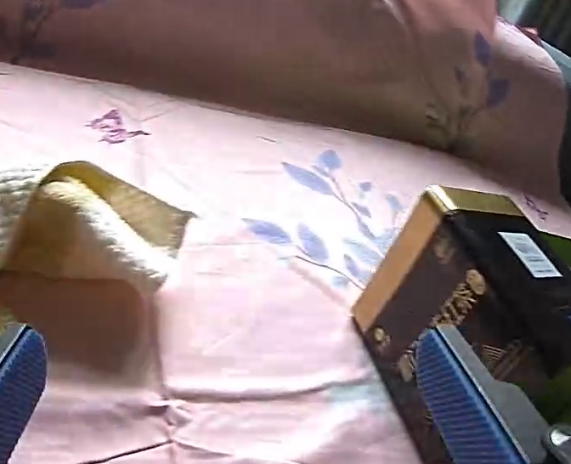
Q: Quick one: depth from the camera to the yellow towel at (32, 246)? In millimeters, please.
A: 282 mm
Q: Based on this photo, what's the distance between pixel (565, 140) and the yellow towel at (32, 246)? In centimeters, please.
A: 86.6 cm
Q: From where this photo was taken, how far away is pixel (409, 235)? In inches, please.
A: 13.0 in
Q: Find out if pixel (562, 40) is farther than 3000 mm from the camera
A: Nope
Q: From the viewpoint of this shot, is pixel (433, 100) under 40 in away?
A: Yep
